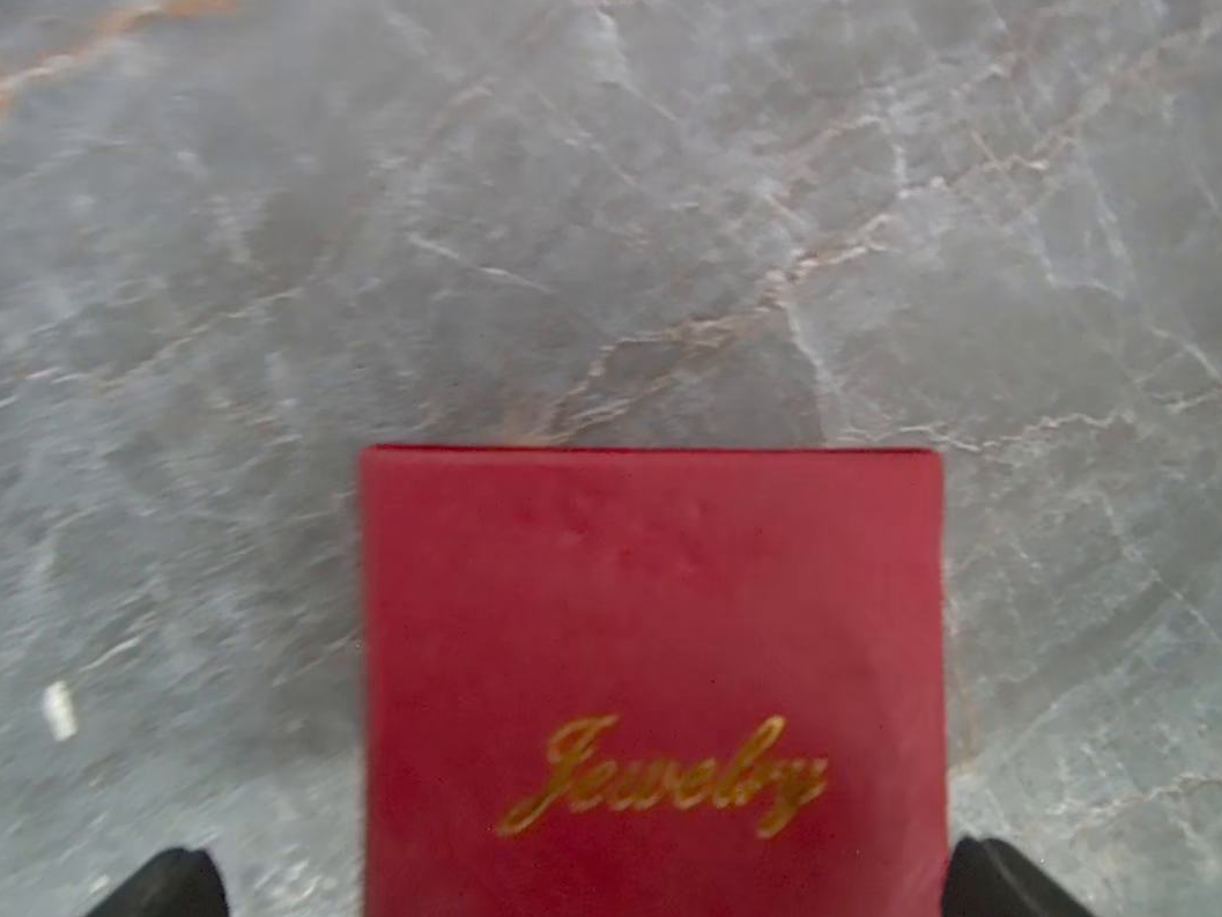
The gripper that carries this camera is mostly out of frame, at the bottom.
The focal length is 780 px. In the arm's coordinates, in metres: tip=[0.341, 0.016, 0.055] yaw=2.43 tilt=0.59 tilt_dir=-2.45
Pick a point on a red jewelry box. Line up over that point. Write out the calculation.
Red jewelry box: pixel (656, 633)
Spot straight below the gripper: (576, 836)
Offset right in the picture ≈ 0.011 m
Offset up in the picture ≈ 0.027 m
Picture right, in the arm's axes = (cos(yaw), sin(yaw)) = (cos(2.43), sin(2.43)) = (-0.757, 0.653)
Picture up, in the arm's axes = (-sin(yaw), cos(yaw)) = (-0.653, -0.757)
Move = offset right · picture right + offset up · picture up = 0.011 · (-0.757, 0.653) + 0.027 · (-0.653, -0.757) = (-0.026, -0.013) m
New position = tip + move = (0.341, 0.016) + (-0.026, -0.013) = (0.315, 0.003) m
Distance to move = √((-0.026)² + (-0.013)²) = 0.029 m
Lined up already (within 0.02 m)? 0.029 ≥ 0.02, so no
